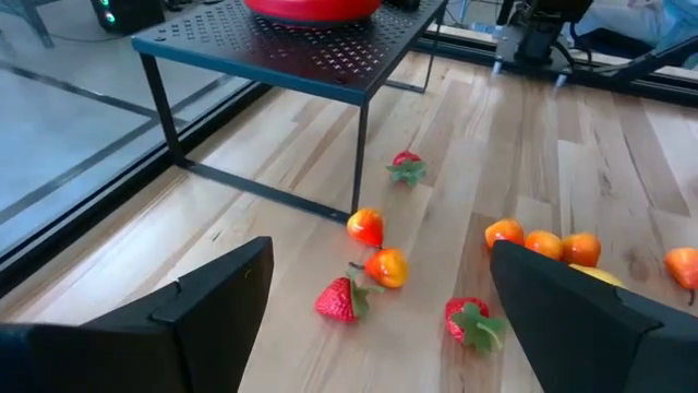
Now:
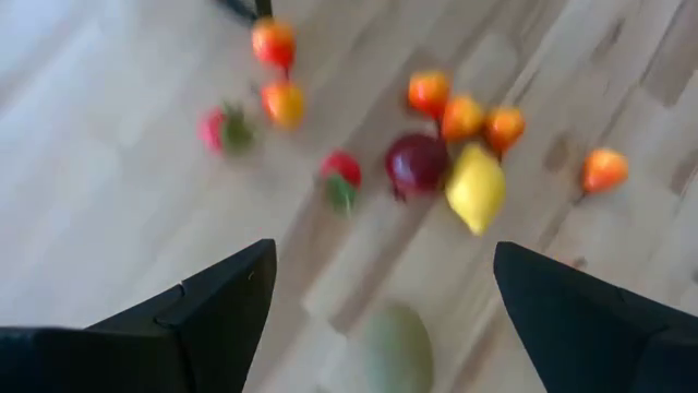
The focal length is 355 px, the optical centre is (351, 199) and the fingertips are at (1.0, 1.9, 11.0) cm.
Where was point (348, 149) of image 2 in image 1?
[460, 295]
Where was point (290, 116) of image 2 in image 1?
[402, 273]
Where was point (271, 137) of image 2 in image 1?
[383, 302]
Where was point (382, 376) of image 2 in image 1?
out of view
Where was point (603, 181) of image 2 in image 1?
out of view
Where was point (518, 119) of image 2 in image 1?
[590, 237]
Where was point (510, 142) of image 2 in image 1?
[596, 259]
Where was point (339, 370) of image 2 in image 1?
out of view
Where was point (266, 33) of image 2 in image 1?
[361, 215]
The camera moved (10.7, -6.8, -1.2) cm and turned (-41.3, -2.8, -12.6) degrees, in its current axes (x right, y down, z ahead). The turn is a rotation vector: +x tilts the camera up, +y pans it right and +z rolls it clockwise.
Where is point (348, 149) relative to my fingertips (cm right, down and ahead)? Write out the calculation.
Same point in image 1: (460, 295)
Lens distortion: small
Corrected for the turn = (460, 295) rotated by (41.3, 2.8, 12.6) degrees = (491, 53)
Parallax in x = 491 - 348 = 143 px
Pixels from centre = 491 - 351 = 140 px
Depth = (focal length × move right - pixels from centre × move ahead) / parallax = (355 × 10.7 - 140 × (-1.2)) / 143 = (3798.5 - (-168)) / 143 = 3966.5 / 143 = 27.7 cm
Right of the camera = (x - centre x) × depth / focal length = (348 - 351) × 27.7 / 355 = -0.2 cm
Down from the camera = (y - centre y) × depth / focal length = (149 - 199) × 27.7 / 355 = -3.9 cm
From the fingertips = (right, down, depth) - fingertips = (-0.2, -3.9, 27.7) - (1.0, 1.9, 11.0) = (-1.2, -5.8, 16.7) cm
If I closed now, would that point be between the fingertips? no
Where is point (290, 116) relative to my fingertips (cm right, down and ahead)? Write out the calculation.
Same point in image 1: (402, 273)
Lens distortion: small
Corrected for the turn = (402, 273) rotated by (41.3, 2.8, 12.6) degrees = (439, 14)
Parallax in x = 439 - 290 = 149 px
Pixels from centre = 439 - 351 = 88 px
Depth = (focal length × move right - pixels from centre × move ahead) / parallax = (355 × 10.7 - 88 × (-1.2)) / 149 = (3798.5 - (-105.6)) / 149 = 3904.1 / 149 = 26.2 cm
Right of the camera = (x - centre x) × depth / focal length = (290 - 351) × 26.2 / 355 = -4.5 cm
Down from the camera = (y - centre y) × depth / focal length = (116 - 199) × 26.2 / 355 = -6.1 cm
From the fingertips = (right, down, depth) - fingertips = (-4.5, -6.1, 26.2) - (1.0, 1.9, 11.0) = (-5.5, -8.0, 15.2) cm
If I closed now, would that point be between the fingertips? no
